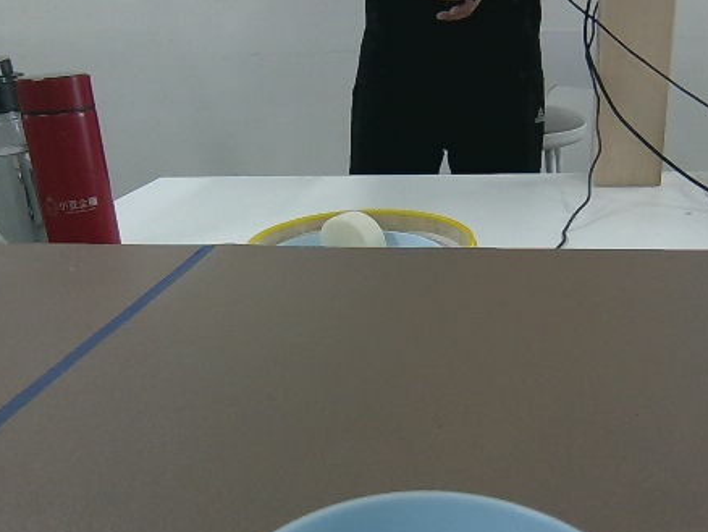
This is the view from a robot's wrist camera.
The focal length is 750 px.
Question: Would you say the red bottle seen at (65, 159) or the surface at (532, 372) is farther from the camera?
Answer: red bottle seen at (65, 159)

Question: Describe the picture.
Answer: A brown surface with a blue stripe fills the foreground, with a white table behind it, a red bottle on the left, a yellow-rimmed round object holding a pale rounded item, and a person in dark clothes standing at the back.

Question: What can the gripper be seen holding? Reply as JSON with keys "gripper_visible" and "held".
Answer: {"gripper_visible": false, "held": null}

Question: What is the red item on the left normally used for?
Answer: Holding drinks

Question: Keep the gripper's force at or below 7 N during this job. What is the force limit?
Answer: 7 N

